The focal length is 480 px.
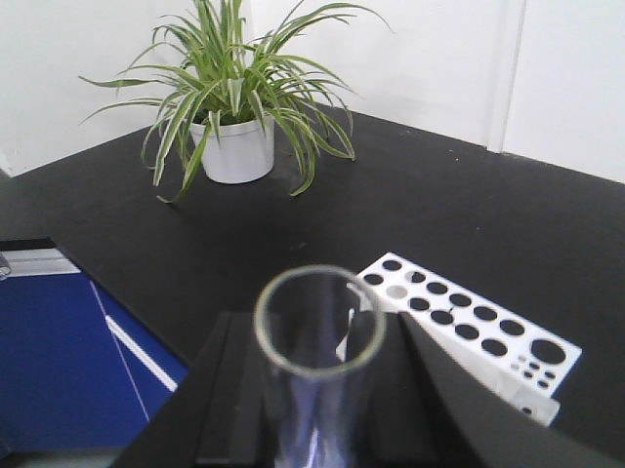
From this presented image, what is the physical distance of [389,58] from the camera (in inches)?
42.13

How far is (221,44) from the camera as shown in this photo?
2.828 ft

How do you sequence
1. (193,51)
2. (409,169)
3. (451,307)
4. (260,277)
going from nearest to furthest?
(451,307) < (260,277) < (193,51) < (409,169)

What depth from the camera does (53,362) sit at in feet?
3.394

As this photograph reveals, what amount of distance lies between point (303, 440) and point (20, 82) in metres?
1.086

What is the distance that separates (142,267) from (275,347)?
693 mm

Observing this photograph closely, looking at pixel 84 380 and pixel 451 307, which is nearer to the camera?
pixel 451 307

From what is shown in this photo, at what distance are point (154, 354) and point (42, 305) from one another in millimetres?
277

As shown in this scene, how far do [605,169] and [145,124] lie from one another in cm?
99.0

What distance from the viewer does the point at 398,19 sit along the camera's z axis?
100.9cm

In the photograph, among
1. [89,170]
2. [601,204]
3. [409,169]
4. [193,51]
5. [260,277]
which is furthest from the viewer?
[89,170]

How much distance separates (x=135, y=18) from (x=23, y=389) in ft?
2.827

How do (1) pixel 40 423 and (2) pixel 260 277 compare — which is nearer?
(2) pixel 260 277

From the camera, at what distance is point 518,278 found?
2.201ft

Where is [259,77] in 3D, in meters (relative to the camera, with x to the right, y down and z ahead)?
(-0.086, -0.231, 0.790)

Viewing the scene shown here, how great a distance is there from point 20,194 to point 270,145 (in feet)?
1.628

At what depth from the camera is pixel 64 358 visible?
3.373 feet

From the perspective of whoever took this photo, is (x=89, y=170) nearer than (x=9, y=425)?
Yes

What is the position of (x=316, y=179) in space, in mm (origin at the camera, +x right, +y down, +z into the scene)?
(9, -75, 932)

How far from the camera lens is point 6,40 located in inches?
35.95

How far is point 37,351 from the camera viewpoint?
1013 mm

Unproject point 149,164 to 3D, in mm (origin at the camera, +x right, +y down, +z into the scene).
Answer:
(-343, -116, 1026)

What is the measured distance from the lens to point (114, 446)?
4.030ft
